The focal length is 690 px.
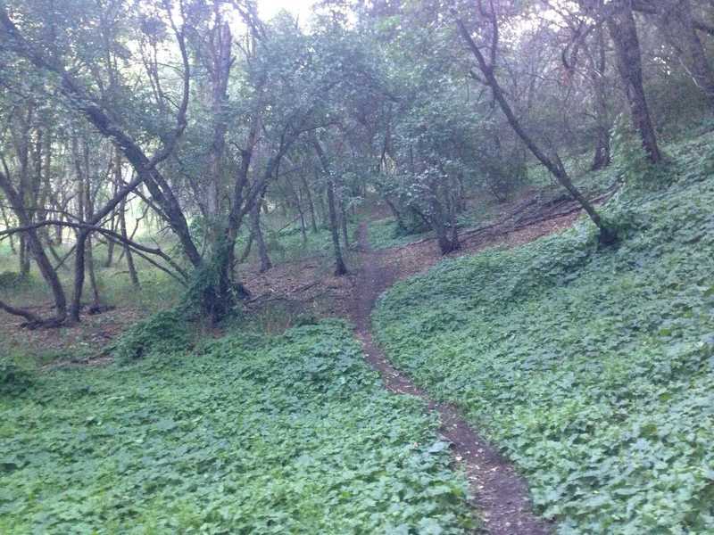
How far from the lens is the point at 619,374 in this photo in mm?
7703

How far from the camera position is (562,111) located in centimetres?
2141

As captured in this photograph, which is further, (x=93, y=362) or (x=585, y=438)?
(x=93, y=362)

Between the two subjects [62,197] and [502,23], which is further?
[62,197]

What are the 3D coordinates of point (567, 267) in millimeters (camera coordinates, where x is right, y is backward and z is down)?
(3937, -12961, 8)

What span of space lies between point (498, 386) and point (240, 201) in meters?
9.11

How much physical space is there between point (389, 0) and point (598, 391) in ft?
59.7

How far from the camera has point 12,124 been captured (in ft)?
54.8

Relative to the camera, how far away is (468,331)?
1180 centimetres

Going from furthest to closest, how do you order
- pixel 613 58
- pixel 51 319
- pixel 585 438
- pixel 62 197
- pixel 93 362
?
pixel 62 197 → pixel 613 58 → pixel 51 319 → pixel 93 362 → pixel 585 438

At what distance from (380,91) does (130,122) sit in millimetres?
5735

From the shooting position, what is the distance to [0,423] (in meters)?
9.04

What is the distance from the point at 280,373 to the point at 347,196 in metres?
7.69

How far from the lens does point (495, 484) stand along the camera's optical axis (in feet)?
21.4

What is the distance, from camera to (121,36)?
16250 mm

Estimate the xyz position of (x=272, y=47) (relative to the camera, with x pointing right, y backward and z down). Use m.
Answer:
(-1.81, -14.87, -4.73)

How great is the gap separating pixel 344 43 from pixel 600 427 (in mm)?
10871

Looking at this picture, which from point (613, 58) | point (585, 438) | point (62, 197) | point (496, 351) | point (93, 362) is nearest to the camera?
point (585, 438)

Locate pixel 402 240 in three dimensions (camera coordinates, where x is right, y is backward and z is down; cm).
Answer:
(164, -2517, -99)

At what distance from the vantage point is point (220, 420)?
9055 mm

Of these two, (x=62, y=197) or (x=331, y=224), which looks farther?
(x=62, y=197)

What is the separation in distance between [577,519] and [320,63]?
11.8 m

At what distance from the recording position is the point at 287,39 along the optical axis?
14969 millimetres
